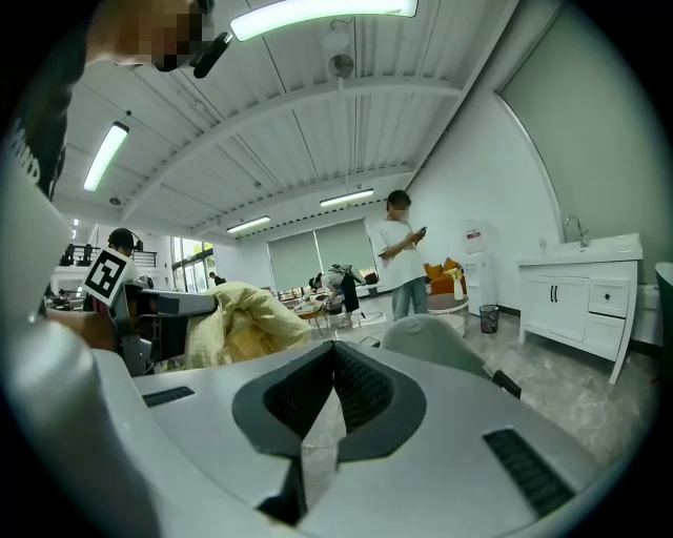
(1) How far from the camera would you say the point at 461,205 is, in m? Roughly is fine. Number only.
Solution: 2.0
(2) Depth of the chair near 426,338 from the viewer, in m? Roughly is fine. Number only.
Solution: 0.5
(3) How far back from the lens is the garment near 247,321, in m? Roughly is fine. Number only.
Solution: 0.2
